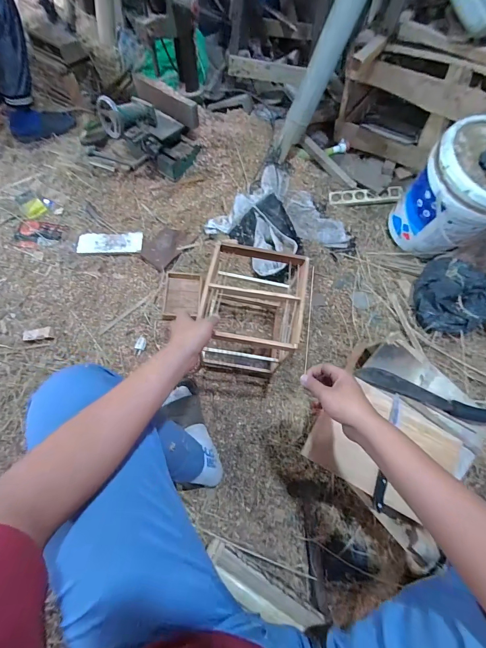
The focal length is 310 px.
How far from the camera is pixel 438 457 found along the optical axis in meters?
0.641

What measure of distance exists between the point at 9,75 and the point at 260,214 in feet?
3.606

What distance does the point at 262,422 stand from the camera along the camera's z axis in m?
0.866

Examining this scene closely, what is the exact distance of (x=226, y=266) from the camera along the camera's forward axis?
1043mm

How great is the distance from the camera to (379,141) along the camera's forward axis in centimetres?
121.6

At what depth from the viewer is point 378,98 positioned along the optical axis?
114.8 cm

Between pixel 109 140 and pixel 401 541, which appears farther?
pixel 109 140

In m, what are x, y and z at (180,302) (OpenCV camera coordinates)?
(-0.201, -0.071, 1.000)

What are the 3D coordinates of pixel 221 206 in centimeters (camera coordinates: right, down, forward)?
(-7.9, -43.3, 114.6)

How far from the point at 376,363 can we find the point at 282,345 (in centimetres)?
24.4

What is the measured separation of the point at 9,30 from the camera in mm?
1062

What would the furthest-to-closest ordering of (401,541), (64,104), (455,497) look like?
1. (64,104)
2. (401,541)
3. (455,497)

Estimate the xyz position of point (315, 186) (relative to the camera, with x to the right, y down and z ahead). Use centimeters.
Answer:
(28.7, -54.2, 122.9)

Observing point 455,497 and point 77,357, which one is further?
point 77,357

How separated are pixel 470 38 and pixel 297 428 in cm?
115.8

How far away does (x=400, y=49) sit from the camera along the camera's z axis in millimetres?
957

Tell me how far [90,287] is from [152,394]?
0.778 meters

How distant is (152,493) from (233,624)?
0.197m

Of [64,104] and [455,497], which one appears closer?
[455,497]

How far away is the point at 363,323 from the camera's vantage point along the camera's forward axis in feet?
3.207

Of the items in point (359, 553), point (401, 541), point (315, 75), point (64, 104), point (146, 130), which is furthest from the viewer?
point (64, 104)

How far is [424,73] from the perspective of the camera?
0.962m

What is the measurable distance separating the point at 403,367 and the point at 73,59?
67.34 inches
